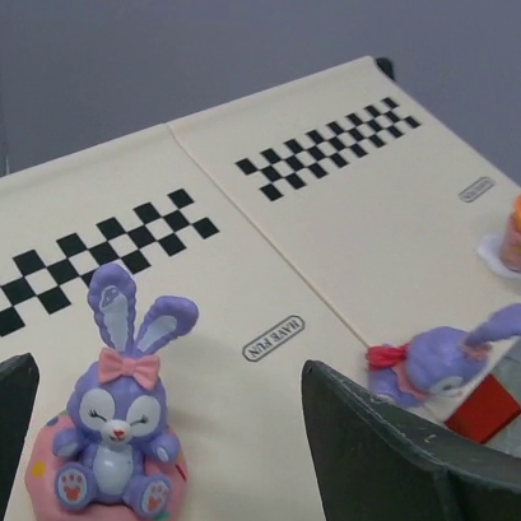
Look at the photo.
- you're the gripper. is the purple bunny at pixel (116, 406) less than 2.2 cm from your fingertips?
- no
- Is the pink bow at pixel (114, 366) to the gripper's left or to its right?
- left
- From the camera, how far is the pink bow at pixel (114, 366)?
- approximately 17.5 cm
